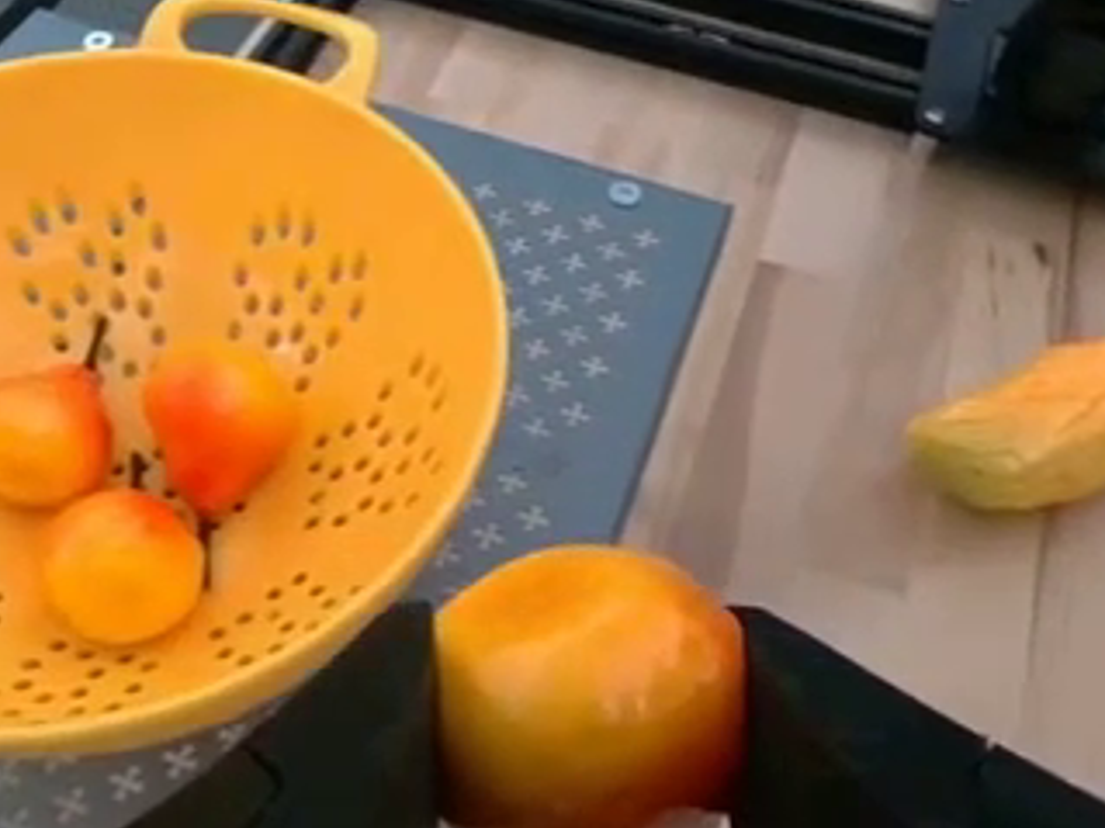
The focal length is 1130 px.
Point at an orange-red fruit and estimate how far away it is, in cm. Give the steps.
Location: (219, 407)
Endpoints: (160, 364), (267, 472)
Span in pixels = √((267 - 160)² + (472 - 364)²) = 152 px
Actual span ≈ 3.1 cm
Depth = focal length · actual span / span in pixels = 1130 · 3.1 / 152 = 23.0 cm
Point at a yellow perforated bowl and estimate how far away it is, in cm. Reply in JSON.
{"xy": [168, 188], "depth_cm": 25.2}
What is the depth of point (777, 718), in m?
0.085
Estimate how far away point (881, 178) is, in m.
0.549
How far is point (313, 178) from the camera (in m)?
0.242
